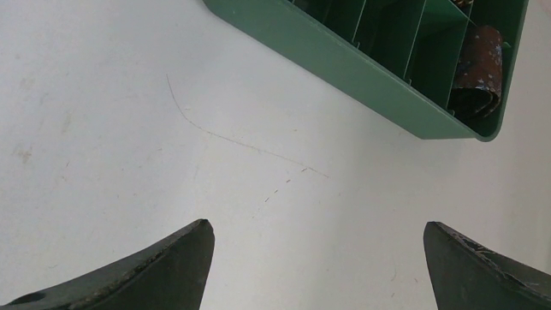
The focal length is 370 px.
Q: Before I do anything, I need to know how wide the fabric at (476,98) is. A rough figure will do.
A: 42 mm.
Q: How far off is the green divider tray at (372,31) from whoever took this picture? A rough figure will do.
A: 380 mm.
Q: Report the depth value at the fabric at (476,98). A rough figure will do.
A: 369 mm.
